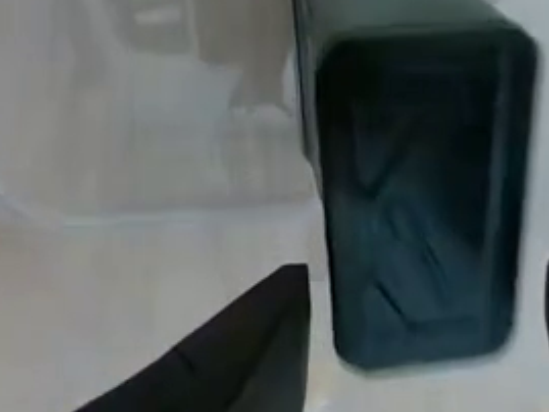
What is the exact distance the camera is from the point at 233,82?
17.5 centimetres

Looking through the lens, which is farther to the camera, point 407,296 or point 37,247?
point 37,247

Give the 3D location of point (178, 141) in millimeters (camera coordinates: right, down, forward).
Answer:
(-25, -18, 184)

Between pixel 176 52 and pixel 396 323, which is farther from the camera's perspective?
pixel 176 52

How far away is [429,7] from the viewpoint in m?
0.09

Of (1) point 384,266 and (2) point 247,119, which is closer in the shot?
(1) point 384,266

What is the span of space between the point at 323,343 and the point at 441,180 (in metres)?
0.14

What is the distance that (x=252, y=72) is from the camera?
6.84 inches

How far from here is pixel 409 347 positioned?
0.11 metres

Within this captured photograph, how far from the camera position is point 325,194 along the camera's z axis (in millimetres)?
94

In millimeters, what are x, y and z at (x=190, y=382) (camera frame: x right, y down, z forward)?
(-8, 18, 68)

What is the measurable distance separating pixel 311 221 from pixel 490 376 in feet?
0.30

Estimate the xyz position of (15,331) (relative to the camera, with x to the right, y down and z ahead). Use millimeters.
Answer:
(-79, 39, 217)

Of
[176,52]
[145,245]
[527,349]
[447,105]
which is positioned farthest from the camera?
[527,349]

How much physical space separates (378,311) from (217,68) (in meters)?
0.09

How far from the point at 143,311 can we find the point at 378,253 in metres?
0.13

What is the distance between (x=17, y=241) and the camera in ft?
0.66

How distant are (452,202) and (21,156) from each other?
5.20 inches

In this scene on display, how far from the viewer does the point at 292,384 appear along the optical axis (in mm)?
93

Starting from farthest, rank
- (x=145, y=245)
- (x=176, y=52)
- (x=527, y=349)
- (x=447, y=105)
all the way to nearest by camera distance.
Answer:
(x=527, y=349) → (x=145, y=245) → (x=176, y=52) → (x=447, y=105)

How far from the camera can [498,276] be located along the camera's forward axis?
0.328 ft

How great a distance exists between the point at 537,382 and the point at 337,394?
0.238 ft

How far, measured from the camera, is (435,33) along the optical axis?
8.4 centimetres
